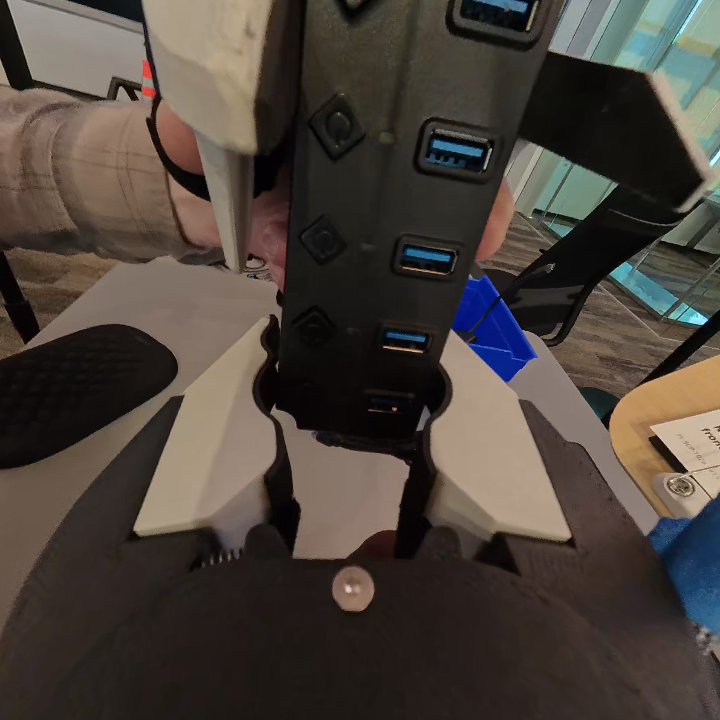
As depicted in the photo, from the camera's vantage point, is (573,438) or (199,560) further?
(573,438)

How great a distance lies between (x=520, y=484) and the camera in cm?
7.1

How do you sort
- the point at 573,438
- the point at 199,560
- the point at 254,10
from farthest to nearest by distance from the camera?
the point at 573,438 > the point at 199,560 > the point at 254,10

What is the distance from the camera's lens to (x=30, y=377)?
32.4cm

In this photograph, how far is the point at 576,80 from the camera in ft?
0.23

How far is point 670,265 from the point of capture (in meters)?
4.48

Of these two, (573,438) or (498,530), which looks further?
(573,438)

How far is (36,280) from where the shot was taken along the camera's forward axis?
1.50 m

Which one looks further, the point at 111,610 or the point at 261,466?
the point at 261,466

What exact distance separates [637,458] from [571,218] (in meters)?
5.63

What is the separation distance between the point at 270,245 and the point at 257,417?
0.298 ft

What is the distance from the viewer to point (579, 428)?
1.657 feet

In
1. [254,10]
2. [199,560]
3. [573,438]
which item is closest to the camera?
[254,10]

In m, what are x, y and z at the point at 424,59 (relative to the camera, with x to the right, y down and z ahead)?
(0.012, -0.058, 0.065)

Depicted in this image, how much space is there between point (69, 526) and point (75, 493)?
11.69 inches

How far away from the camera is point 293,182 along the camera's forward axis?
0.251ft

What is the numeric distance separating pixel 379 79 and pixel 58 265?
2.18 m

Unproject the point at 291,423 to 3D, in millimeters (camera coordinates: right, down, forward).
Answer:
(-79, 71, 386)

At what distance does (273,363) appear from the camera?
104mm

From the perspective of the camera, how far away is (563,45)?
152.34 inches

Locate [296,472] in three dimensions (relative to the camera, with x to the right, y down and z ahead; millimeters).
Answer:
(-64, 112, 342)

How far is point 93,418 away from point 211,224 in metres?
0.25
